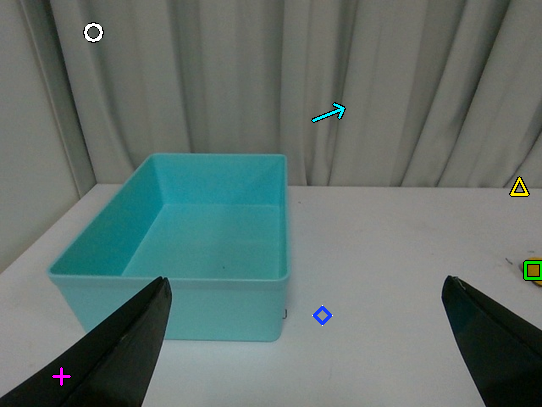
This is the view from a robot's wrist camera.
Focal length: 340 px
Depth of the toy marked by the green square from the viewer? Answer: Around 469 mm
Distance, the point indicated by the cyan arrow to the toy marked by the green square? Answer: Around 377 mm
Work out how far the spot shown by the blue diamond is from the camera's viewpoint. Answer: Around 415 mm
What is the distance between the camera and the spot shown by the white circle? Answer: Around 540 mm
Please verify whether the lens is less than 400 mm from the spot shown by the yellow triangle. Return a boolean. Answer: False
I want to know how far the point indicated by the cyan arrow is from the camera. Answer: Around 594 mm
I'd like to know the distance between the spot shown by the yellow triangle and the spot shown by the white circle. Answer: Around 847 mm
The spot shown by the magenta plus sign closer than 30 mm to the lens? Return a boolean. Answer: False
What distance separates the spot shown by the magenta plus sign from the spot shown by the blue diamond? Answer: Around 380 mm
